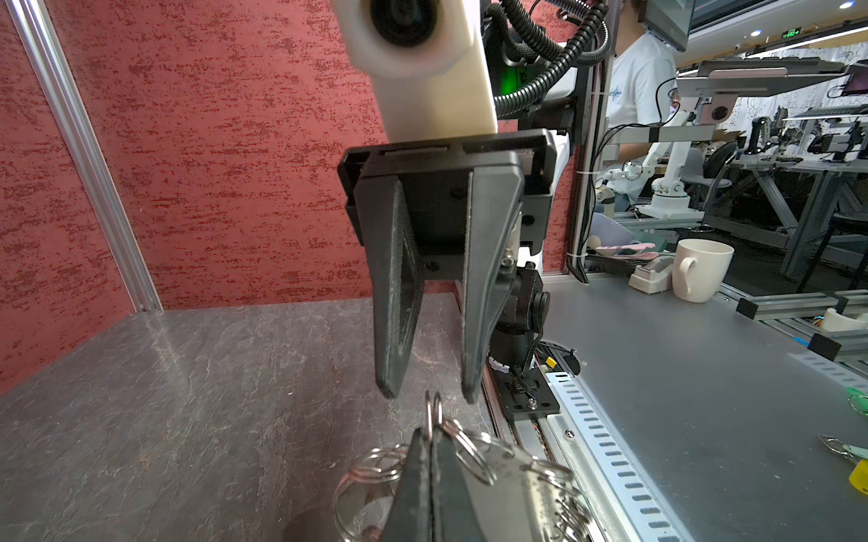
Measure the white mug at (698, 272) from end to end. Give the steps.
Actual span ≈ 11.4 cm
Edges: (691, 301), (707, 240)
Span in the image = √((707 - 691)² + (301 - 240)²) = 63 px
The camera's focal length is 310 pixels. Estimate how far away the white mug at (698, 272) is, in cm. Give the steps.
Depth = focal length · actual span / span in the image = 310 · 11.4 / 63 = 56.1 cm
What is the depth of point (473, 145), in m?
0.14
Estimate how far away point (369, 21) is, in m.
0.08
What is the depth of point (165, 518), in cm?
29.1
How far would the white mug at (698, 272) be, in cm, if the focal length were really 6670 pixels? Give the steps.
Depth = focal length · actual span / span in the image = 6670 · 11.4 / 63 = 1207.0 cm
